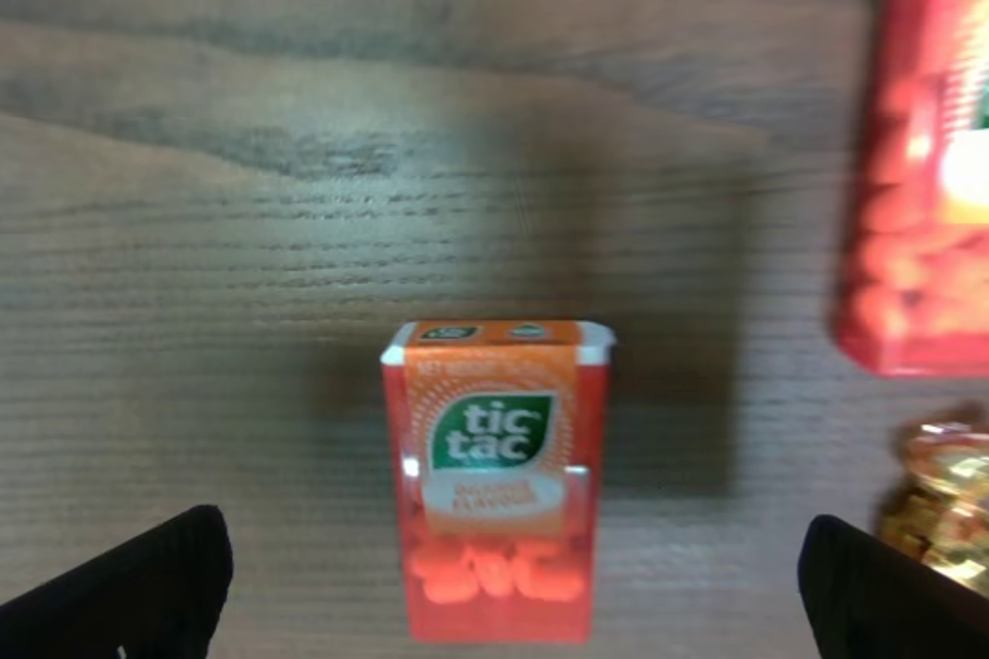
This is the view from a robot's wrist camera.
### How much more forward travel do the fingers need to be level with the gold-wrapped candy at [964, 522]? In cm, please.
2.2 cm

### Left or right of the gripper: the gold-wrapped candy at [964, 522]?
right

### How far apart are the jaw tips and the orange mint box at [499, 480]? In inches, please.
0.5 in

